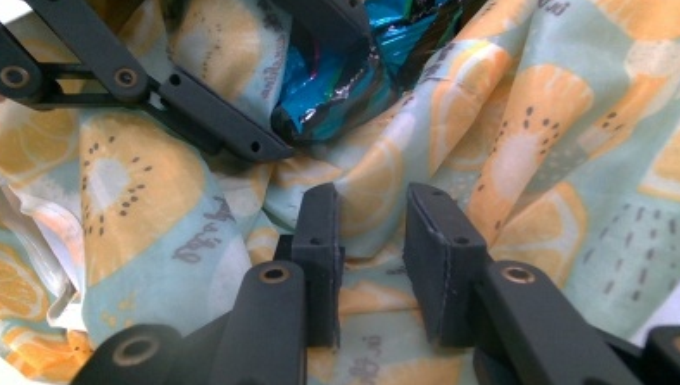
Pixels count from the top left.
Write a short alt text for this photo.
Black gripper over fruit-print fabric

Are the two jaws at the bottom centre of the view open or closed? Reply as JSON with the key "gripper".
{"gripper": "open"}

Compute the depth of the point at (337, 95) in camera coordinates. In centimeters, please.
12.8

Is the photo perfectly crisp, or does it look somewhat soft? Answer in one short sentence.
The photo looks somewhat soft rather than perfectly crisp.

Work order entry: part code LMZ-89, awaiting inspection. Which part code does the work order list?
LMZ-89

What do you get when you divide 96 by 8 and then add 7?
19

